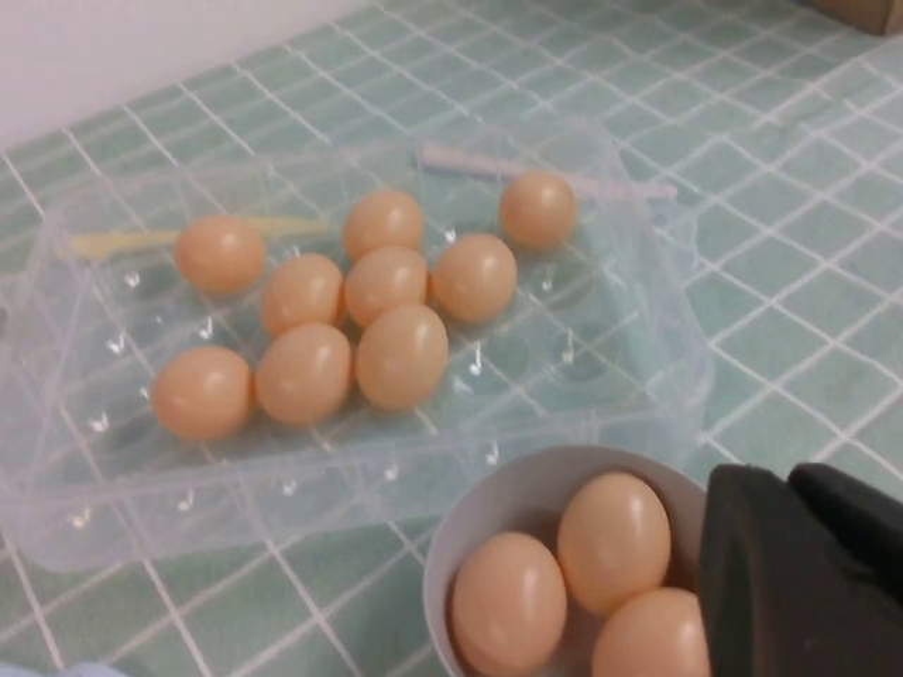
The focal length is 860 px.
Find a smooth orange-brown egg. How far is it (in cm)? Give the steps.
Pixel: (202, 394)
Edges: (151, 393), (253, 393)
Apparent span = 253 - 151 = 102 px
Physical span: about 4.7 cm
Distance = focal length * physical span / apparent span = 860 * 4.7 / 102 = 39.6 cm
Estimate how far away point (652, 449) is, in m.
0.376
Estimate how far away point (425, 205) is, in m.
0.538
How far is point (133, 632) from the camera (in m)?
0.355
